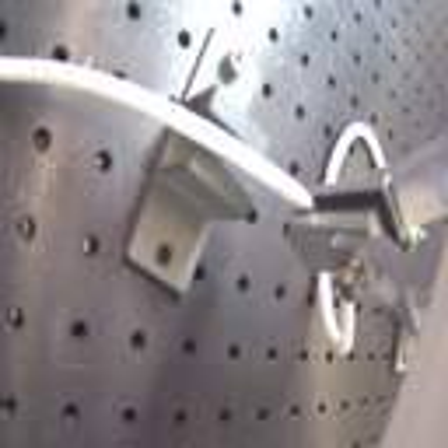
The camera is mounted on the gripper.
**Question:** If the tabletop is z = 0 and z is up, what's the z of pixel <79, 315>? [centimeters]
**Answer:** 0.0cm

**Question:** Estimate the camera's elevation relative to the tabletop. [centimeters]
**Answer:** 13.8cm

